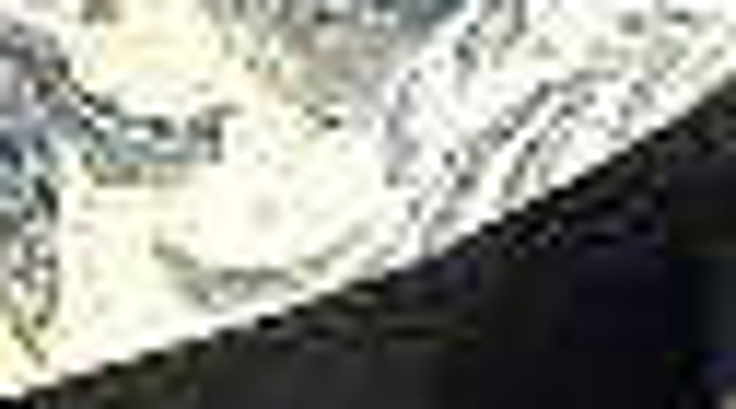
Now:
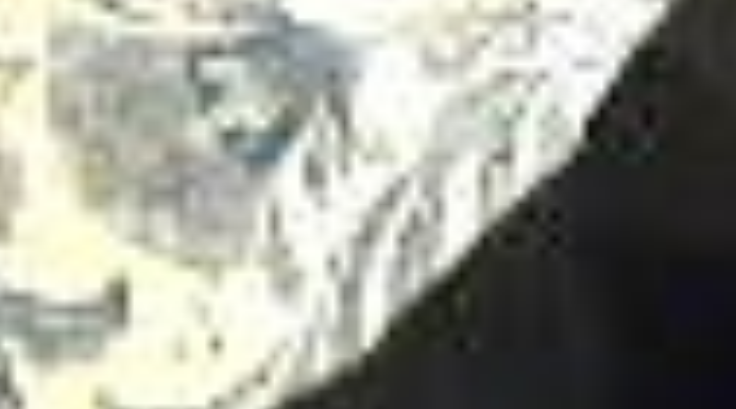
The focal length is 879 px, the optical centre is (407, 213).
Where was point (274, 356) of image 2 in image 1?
[358, 235]
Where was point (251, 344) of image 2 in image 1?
[339, 217]
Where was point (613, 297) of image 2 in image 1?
hidden
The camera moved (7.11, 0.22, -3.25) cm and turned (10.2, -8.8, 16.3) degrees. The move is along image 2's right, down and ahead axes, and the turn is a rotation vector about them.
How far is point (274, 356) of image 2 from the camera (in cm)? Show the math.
Same point in image 1: (358, 235)
Lens distortion: small
Corrected for the turn = (358, 235) rotated by (-10.2, 8.8, -16.3) degrees = (523, 386)
Disparity in x = 523 - 274 = 249 px
Pixels from centre = 523 - 407 = 116 px
Depth = (focal length × move right - pixels from centre × move ahead) / disparity = (879 × 7.11 - 116 × (-3.25)) / 249 = (6249.69 - (-377)) / 249 = 6626.69 / 249 = 26.6 cm
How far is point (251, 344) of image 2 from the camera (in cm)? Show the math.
Same point in image 1: (339, 217)
Lens distortion: small
Corrected for the turn = (339, 217) rotated by (-10.2, 8.8, -16.3) degrees = (499, 374)
Disparity in x = 499 - 251 = 248 px
Pixels from centre = 499 - 407 = 92 px
Depth = (focal length × move right - pixels from centre × move ahead) / disparity = (879 × 7.11 - 92 × (-3.25)) / 248 = (6249.69 - (-299)) / 248 = 6548.69 / 248 = 26.4 cm
